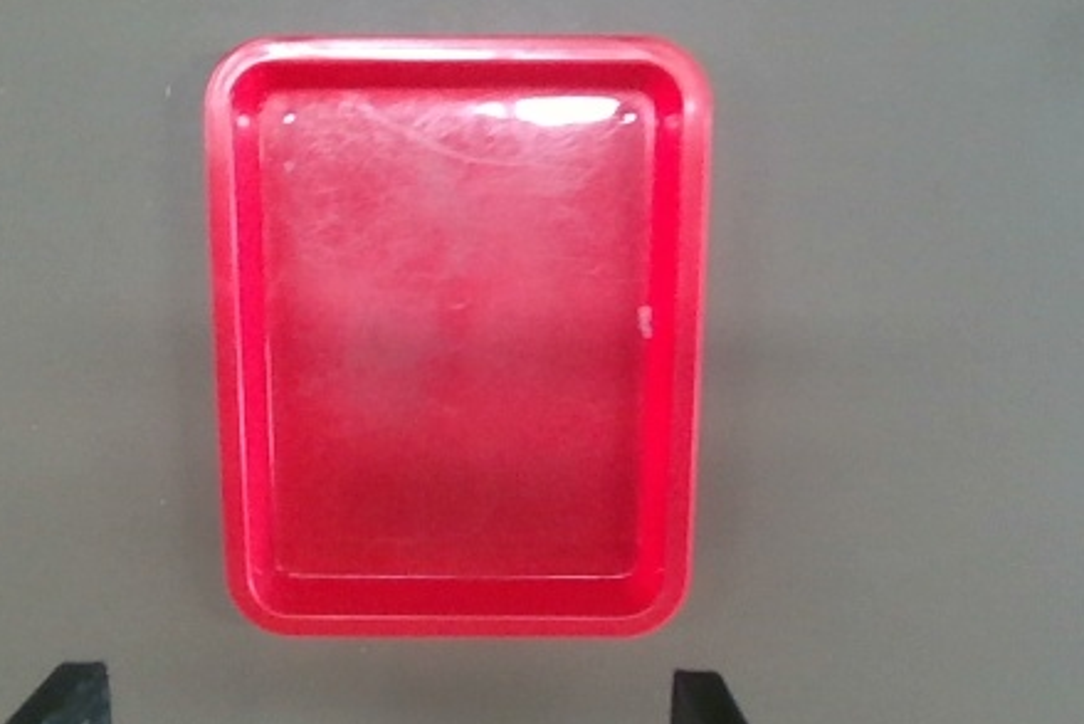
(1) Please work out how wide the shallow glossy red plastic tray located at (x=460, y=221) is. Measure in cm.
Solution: 26.5cm
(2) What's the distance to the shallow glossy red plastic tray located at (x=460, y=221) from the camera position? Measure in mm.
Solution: 538mm
